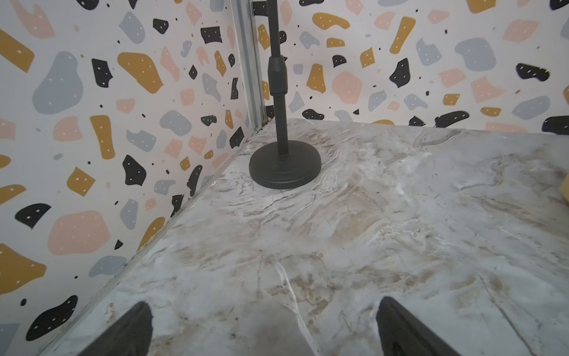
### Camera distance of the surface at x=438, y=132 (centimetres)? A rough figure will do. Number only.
42

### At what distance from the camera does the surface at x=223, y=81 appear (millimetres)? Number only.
448

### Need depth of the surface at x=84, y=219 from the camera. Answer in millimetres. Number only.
251

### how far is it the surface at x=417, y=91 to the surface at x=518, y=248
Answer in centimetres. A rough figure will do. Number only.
29

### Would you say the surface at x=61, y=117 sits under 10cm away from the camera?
no

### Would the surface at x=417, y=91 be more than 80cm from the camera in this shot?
no

